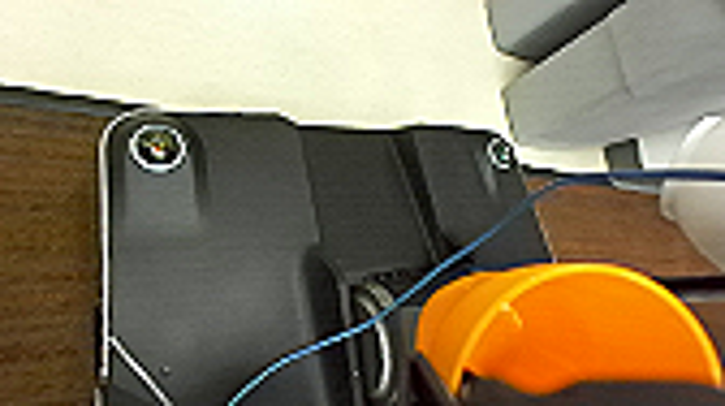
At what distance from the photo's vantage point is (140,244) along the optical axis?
0.397 m

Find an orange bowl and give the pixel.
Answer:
(567, 326)

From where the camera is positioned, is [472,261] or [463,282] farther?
[472,261]

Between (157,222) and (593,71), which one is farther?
(593,71)

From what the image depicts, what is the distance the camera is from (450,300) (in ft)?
0.627

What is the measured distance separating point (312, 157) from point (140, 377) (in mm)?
333

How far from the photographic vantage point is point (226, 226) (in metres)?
0.436

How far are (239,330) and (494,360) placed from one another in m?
0.287

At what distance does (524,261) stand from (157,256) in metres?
0.530

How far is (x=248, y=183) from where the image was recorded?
46.3 centimetres

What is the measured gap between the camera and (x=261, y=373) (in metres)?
0.395

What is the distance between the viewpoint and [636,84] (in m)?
0.847

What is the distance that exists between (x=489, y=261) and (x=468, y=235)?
54 millimetres

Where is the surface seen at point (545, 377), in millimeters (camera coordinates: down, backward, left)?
(82, -182, -85)

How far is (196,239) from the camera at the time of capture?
42.1 cm

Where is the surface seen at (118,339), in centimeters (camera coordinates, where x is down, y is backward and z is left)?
(12.5, -36.0, 22.4)

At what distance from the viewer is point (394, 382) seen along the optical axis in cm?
37.1

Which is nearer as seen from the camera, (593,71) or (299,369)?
(299,369)
